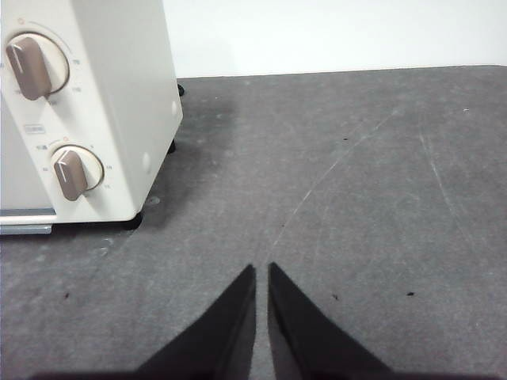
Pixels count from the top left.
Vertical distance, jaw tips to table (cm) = 11.4
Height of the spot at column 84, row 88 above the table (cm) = 13.7
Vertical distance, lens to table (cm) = 20.8
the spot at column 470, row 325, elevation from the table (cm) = 0.0
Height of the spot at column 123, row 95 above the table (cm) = 11.9
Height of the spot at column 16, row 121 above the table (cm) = 11.6
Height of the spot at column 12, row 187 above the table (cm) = 6.1
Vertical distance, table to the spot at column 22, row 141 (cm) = 10.0
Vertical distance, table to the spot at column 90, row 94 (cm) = 13.3
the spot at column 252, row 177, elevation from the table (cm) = 0.0
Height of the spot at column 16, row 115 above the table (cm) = 12.0
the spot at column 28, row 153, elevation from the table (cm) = 9.0
